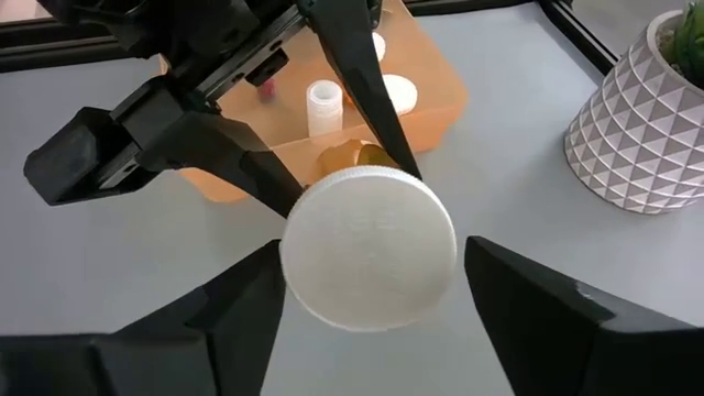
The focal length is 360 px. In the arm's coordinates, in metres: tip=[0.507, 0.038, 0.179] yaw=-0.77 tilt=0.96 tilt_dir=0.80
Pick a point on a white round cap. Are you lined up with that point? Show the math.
White round cap: at (367, 248)
Where the gripper would land if it went straight down: (384, 256)
Gap right in the picture ≈ -0.006 m
Gap up in the picture ≈ -0.006 m, ignoring height (the point only appears above the landing spot because of the viewpoint)
Picture right, in the arm's axes = (cos(yaw), sin(yaw)) = (cos(-0.77), sin(-0.77)) = (0.718, -0.696)
Picture up, in the arm's axes = (-sin(yaw), cos(yaw)) = (0.696, 0.718)
Move = gap right × picture right + gap up × picture up = -0.006 × (0.718, -0.696) + (-0.006) × (0.696, 0.718) = (-0.008, 0.000) m
New position = tip + move = (0.507, 0.038) + (-0.008, 0.000) = (0.499, 0.038) m
Length of the move = √((-0.008)² + 0.000²) = 0.008 m
Lined up (within 0.02 m)? 0.008 < 0.02, so yes
